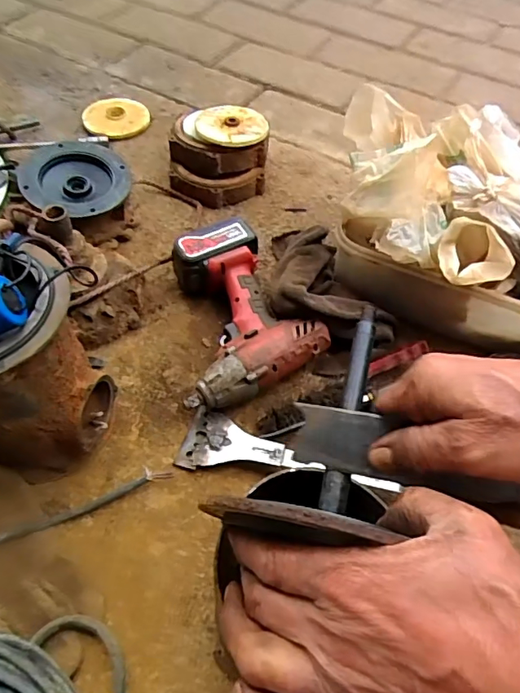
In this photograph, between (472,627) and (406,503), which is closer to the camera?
(472,627)

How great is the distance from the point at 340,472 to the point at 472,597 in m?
0.103

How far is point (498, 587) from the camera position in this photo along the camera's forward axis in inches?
8.04

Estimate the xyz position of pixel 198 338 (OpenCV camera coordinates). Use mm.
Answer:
(-75, -9, 633)

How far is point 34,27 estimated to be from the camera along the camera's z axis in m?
1.120

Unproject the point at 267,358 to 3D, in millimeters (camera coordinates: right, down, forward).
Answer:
(8, 13, 559)

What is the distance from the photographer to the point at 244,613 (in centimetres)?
25.5

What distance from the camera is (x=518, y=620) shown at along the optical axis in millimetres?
197

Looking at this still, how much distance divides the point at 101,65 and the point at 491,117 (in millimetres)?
762

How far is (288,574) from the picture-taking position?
0.236m

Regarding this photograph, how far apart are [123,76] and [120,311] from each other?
24.18 inches

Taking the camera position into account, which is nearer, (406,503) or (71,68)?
(406,503)

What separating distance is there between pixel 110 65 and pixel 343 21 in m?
0.507

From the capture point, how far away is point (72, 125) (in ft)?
2.976

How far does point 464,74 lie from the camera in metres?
0.983

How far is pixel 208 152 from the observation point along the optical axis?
742 mm

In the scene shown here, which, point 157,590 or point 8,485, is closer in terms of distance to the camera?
point 157,590

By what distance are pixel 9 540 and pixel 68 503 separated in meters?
0.062

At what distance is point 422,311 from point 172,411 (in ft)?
1.042

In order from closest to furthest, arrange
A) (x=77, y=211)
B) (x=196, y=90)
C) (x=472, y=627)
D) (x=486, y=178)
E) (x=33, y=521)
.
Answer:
(x=472, y=627)
(x=33, y=521)
(x=486, y=178)
(x=77, y=211)
(x=196, y=90)

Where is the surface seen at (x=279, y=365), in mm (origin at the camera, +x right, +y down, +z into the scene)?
(22, 21, 564)

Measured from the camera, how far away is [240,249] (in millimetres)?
635

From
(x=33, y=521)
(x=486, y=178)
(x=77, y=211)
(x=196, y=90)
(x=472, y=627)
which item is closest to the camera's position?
(x=472, y=627)
